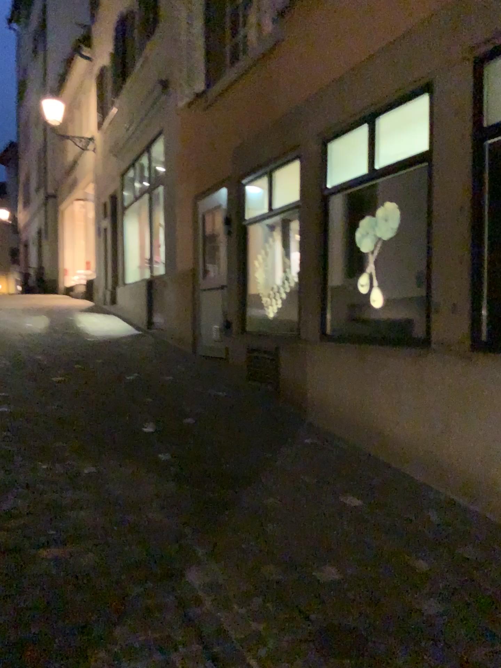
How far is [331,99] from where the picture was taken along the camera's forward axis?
4172 millimetres

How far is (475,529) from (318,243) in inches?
97.7

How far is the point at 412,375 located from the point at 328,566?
140 centimetres

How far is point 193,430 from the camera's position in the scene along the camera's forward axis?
13.3ft

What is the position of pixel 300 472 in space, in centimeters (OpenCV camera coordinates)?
(31, 89, 337)

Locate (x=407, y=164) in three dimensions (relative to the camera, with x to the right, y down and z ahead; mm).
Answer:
(1004, -1034, 3508)

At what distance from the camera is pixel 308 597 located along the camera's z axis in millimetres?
2137

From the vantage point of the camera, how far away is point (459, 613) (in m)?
2.07

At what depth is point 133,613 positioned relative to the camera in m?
1.98

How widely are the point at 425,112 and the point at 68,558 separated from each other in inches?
123

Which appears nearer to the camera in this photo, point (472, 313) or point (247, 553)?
point (247, 553)

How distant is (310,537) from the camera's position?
2594 millimetres

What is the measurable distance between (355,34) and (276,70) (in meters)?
1.03

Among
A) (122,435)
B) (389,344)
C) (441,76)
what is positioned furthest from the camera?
(122,435)

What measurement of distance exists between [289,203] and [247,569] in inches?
128

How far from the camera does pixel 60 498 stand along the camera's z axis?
9.31 feet

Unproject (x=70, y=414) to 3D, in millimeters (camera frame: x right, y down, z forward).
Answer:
(-1377, 679, 4238)

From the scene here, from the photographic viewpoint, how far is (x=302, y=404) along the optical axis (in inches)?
179

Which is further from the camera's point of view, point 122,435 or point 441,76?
point 122,435

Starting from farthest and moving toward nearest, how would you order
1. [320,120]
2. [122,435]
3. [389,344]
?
[320,120] > [122,435] > [389,344]

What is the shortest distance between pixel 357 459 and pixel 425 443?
1.67 ft

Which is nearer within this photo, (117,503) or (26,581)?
(26,581)

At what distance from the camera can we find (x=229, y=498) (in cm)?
299
